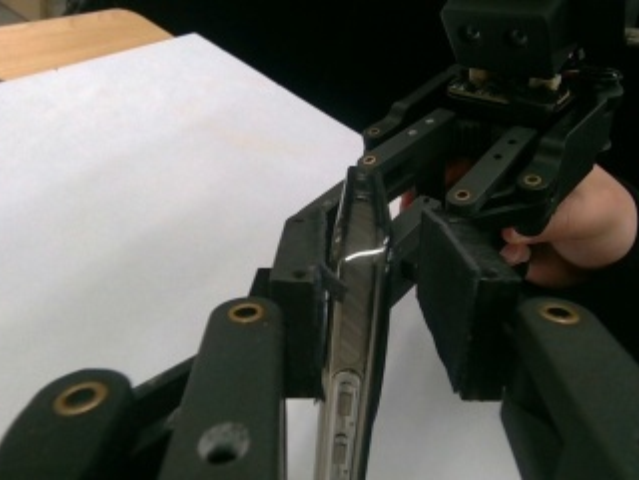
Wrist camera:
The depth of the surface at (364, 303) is 4in.
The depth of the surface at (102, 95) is 15in.
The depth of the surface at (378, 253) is 4in.
